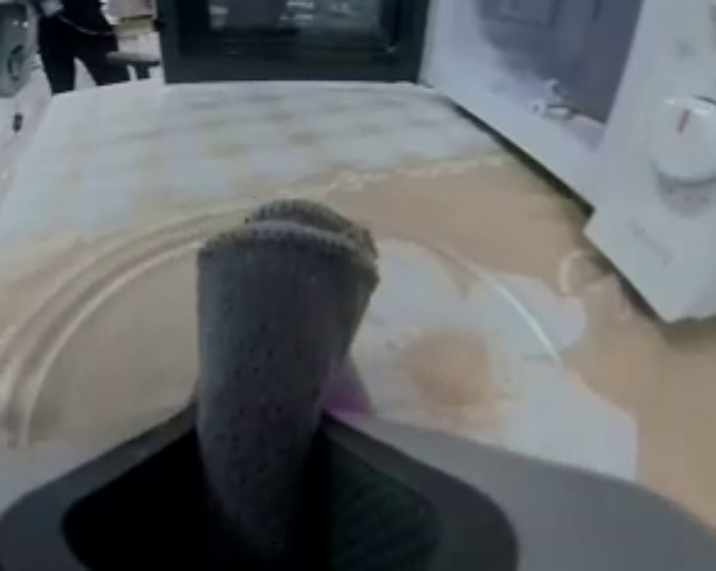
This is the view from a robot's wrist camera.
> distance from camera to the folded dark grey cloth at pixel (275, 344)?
70 mm
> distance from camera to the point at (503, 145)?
357 mm
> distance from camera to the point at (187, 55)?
365 mm
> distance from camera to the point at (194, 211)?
213 mm
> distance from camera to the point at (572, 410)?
155 mm
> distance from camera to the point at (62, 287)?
149 mm
